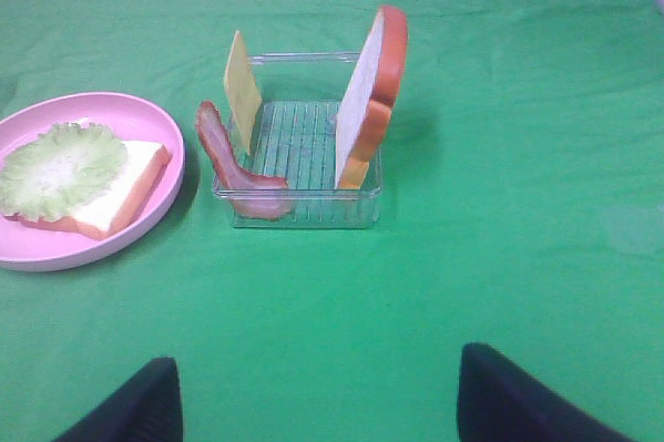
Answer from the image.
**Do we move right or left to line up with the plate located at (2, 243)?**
left

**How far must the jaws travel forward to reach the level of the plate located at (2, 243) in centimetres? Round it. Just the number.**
34

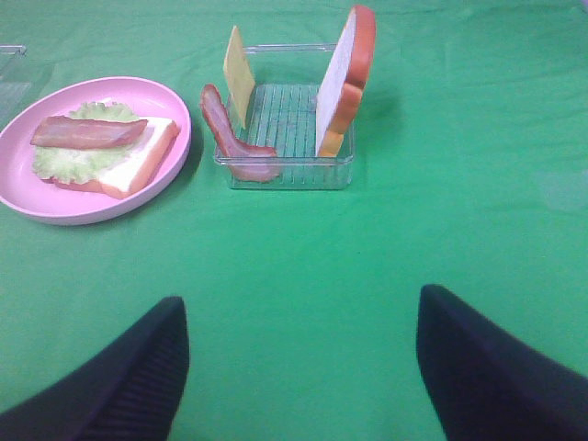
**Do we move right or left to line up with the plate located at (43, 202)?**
left

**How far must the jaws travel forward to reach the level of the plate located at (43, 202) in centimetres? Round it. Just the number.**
34

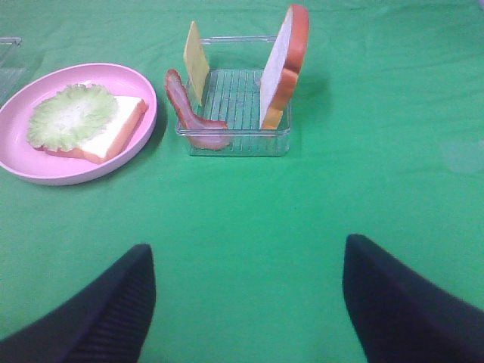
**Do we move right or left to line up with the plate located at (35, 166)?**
left

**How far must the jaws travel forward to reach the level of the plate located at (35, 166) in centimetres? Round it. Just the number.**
34

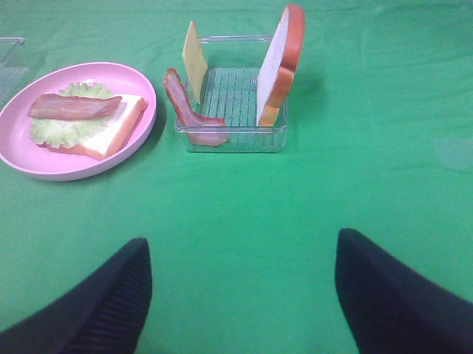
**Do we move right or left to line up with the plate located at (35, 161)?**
left

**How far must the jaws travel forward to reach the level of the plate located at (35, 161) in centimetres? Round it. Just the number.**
34

